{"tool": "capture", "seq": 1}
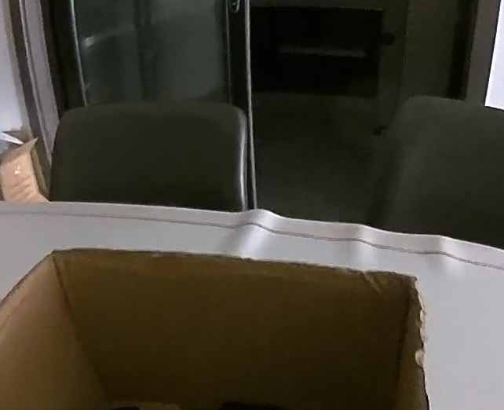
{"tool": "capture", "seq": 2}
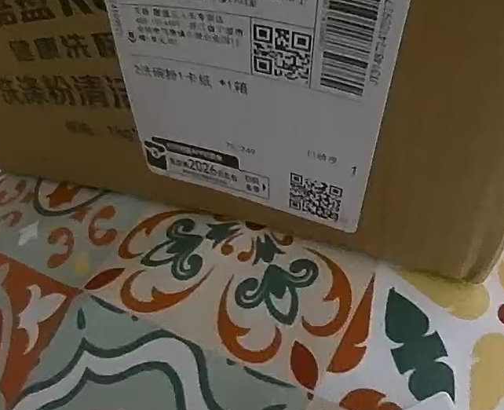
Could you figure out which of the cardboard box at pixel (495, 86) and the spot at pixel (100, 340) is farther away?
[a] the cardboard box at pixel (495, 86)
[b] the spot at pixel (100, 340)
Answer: b
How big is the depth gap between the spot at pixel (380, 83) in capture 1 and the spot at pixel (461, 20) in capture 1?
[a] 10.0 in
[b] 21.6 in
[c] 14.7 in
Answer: a
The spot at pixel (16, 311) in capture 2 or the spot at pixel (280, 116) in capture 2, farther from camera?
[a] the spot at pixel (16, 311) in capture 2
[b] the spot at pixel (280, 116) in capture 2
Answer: a
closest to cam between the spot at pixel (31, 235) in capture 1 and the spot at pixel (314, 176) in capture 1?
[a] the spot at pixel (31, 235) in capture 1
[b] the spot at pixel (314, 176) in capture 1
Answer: a
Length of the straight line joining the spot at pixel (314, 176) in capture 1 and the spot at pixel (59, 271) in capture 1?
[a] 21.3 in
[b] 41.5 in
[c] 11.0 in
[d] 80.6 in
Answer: d
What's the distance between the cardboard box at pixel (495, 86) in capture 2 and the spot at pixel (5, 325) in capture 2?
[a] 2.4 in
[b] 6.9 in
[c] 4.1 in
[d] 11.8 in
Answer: b
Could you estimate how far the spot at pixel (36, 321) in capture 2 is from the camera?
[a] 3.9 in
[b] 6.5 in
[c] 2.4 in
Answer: b
